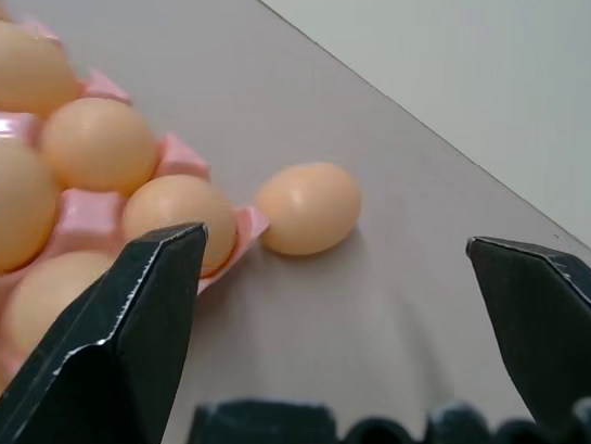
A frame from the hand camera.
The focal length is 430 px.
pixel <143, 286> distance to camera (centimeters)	6.7
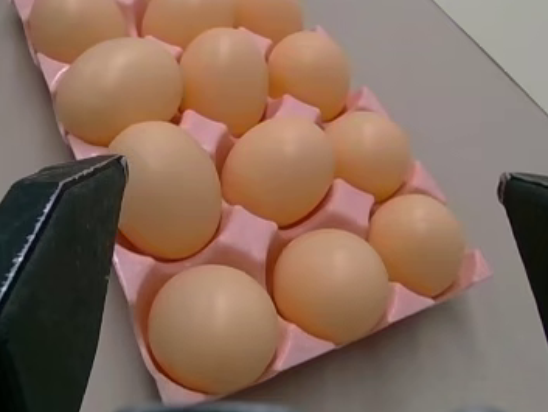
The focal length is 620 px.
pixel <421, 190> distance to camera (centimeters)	26.9
